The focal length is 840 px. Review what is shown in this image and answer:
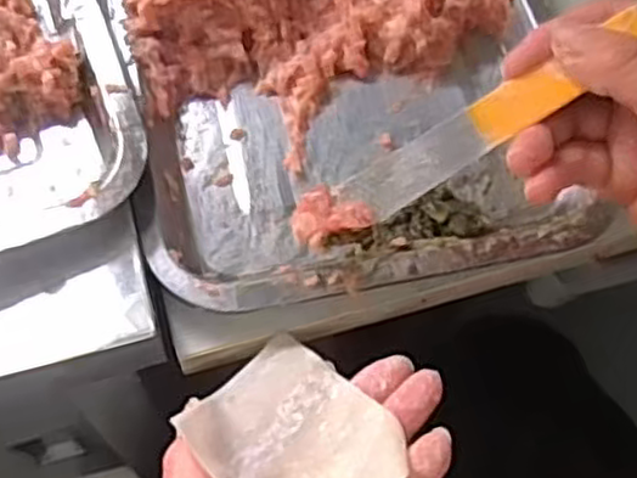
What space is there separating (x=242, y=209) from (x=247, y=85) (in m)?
0.066

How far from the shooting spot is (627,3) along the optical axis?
30.5 cm

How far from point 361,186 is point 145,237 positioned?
94 mm

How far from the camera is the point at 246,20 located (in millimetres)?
395

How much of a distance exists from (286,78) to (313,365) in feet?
0.455

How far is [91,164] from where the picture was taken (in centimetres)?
35.0

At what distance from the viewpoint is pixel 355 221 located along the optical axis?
1.016 ft

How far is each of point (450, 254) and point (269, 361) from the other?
87mm

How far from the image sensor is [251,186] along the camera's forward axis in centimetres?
38.0

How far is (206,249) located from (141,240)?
0.032 meters

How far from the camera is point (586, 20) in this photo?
0.304m

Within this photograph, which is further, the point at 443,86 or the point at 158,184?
the point at 443,86

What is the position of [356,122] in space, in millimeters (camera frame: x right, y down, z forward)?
(18, -56, 398)

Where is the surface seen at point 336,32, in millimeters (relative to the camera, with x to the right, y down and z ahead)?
(8, -100, 403)

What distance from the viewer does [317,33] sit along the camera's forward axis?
1.337 ft

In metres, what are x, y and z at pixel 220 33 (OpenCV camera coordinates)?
(-0.047, -0.098, 0.392)

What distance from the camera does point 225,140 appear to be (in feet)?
1.276

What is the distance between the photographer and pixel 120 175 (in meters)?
0.335
